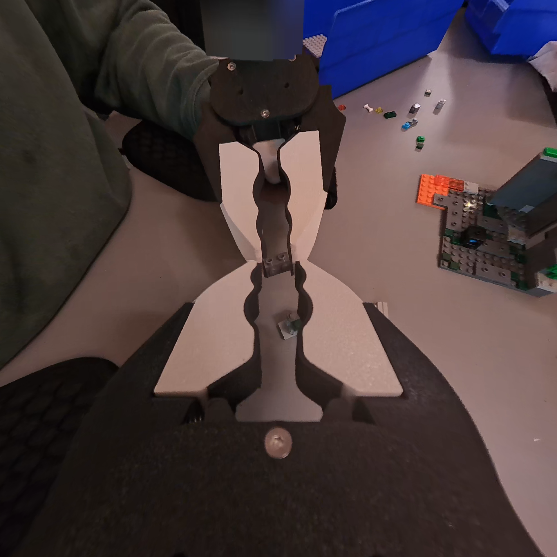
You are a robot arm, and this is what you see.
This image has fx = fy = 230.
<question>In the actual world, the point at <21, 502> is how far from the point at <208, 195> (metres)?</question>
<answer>About 0.288 m, straight-line.</answer>
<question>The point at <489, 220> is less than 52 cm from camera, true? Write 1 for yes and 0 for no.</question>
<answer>1</answer>
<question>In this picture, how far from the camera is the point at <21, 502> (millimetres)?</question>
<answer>Roughly 154 mm.</answer>
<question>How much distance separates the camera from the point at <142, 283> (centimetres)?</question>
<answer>The point at <142, 283> sits about 23.9 cm away.</answer>
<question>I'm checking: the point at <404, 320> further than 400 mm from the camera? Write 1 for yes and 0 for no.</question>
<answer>0</answer>
